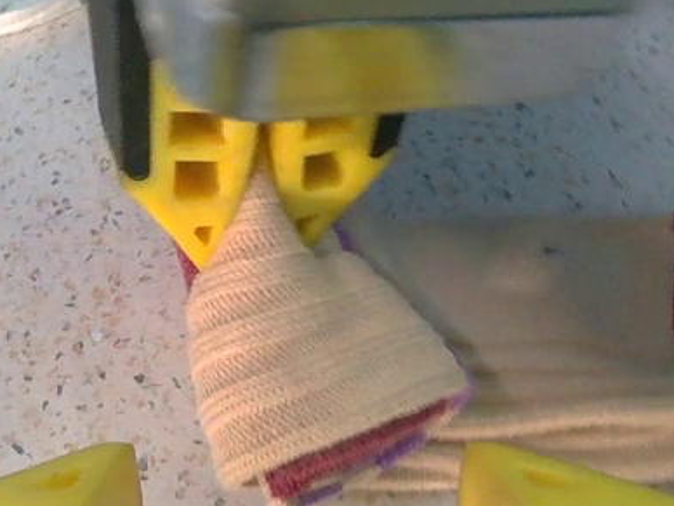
- the tan sock at column 548, row 306 camera depth: 19.5 cm
- the surface at column 530, row 331 camera depth: 19.0 cm
- the surface at column 376, row 458 camera depth: 14.0 cm
- the surface at column 422, row 395 camera depth: 13.6 cm
- the surface at column 30, row 418 camera depth: 17.8 cm
- the surface at column 226, row 240 camera depth: 13.7 cm
- the surface at column 120, row 282 camera depth: 20.0 cm
